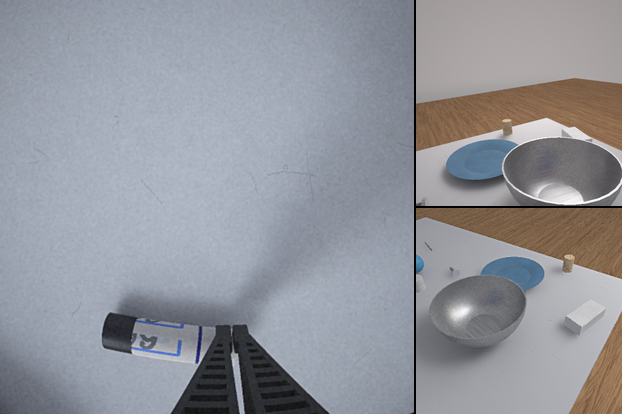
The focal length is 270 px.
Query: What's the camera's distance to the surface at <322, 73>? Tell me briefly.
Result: Depth: 5.3 inches.
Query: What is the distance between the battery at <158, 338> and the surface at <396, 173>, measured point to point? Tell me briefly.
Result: Just about 6.5 inches.
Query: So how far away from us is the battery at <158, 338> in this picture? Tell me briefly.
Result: 4.9 inches.
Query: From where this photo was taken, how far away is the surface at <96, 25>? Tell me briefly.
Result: Somewhere near 5.2 inches.
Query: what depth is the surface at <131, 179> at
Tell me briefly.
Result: Approximately 5.4 inches.
